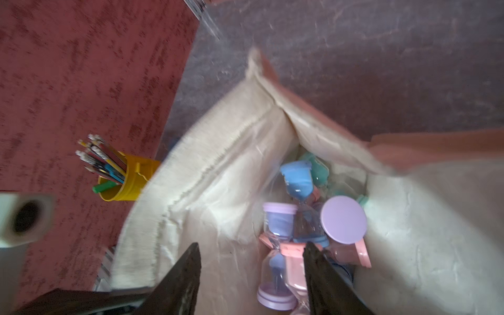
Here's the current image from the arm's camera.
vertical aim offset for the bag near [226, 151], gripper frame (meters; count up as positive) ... 0.038
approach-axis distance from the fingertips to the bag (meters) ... 0.041
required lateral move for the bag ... left
